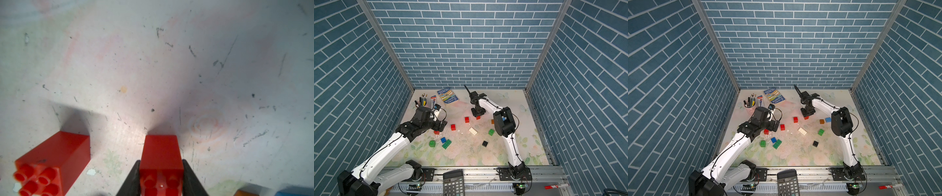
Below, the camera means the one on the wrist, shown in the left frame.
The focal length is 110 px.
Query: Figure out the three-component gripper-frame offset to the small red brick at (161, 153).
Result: I'd say 0.2 cm to the right, 1.1 cm up and 0.1 cm forward.
